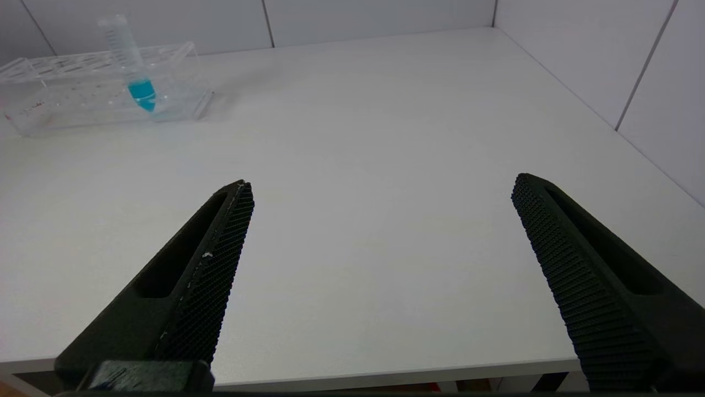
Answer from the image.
- Given 8 inches, is the blue-tipped tube nearer the camera than that? (yes/no)
- No
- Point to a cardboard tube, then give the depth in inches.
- Cardboard tube not found
